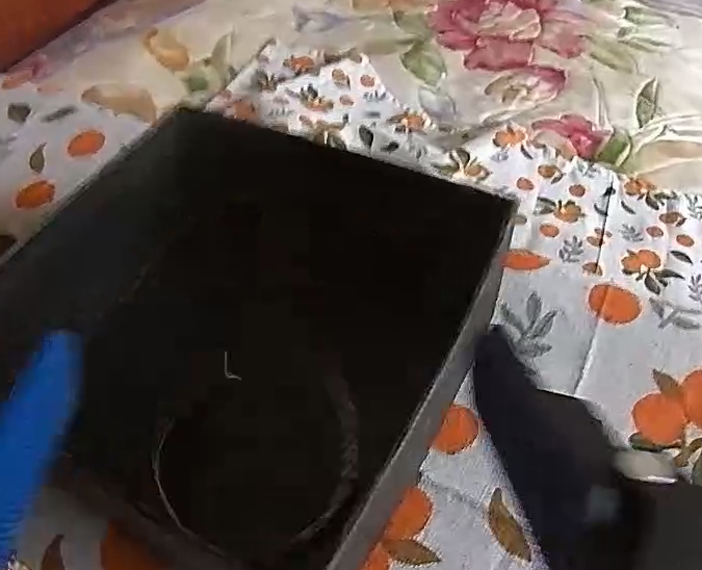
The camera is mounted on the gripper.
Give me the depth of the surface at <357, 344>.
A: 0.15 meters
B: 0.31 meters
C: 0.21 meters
C
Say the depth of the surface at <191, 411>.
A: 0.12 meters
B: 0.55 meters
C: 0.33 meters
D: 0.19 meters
D
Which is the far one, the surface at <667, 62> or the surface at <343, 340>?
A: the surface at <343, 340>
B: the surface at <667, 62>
B
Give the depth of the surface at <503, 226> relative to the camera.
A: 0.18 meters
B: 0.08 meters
A
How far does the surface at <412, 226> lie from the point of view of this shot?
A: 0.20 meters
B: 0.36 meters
A
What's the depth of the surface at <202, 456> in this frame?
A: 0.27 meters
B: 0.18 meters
B
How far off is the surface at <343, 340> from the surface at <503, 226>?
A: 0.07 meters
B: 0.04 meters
A
